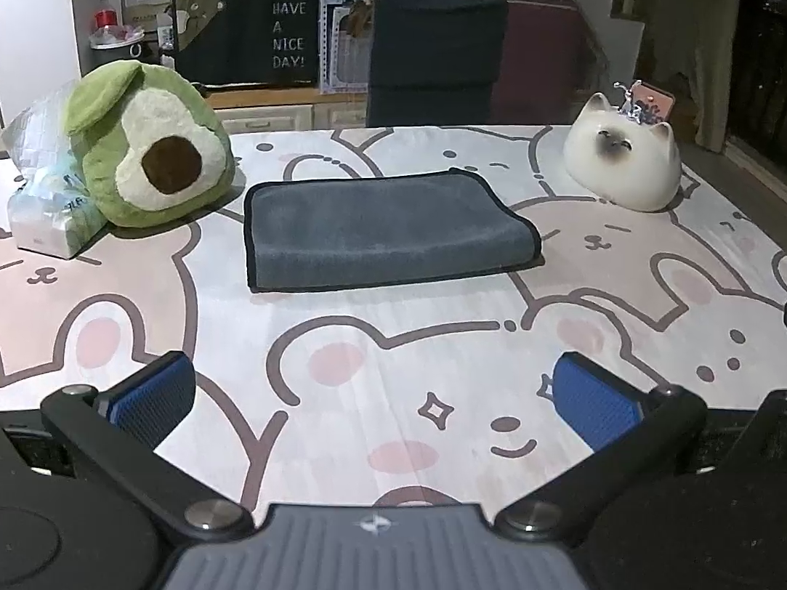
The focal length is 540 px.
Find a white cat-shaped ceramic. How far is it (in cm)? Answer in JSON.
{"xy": [627, 160], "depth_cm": 64.5}
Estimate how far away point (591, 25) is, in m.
2.304
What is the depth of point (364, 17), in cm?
212.8
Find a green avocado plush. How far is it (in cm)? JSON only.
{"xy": [150, 147], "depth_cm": 54.3}
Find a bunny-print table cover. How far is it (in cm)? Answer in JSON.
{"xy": [413, 393], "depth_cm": 41.8}
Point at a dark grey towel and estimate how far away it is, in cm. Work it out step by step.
Location: (437, 226)
Endpoints: (245, 240), (526, 219)
Size in pixels = √((526 - 245)² + (240 - 219)²) = 282 px
Actual size ≈ 29.7 cm
Depth = focal length · actual size / size in pixels = 540 · 29.7 / 282 = 56.9 cm
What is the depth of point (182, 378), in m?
0.128
